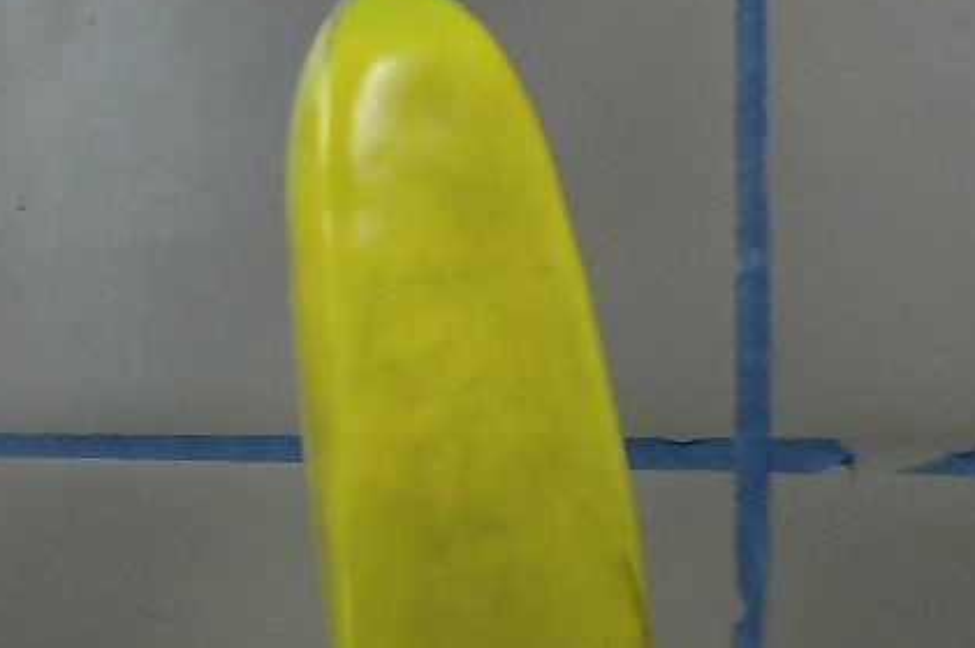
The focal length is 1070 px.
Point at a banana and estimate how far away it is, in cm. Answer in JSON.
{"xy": [485, 598], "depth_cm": 11.1}
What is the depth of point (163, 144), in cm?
46.1
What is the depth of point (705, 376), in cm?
33.0
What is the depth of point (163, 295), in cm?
43.9
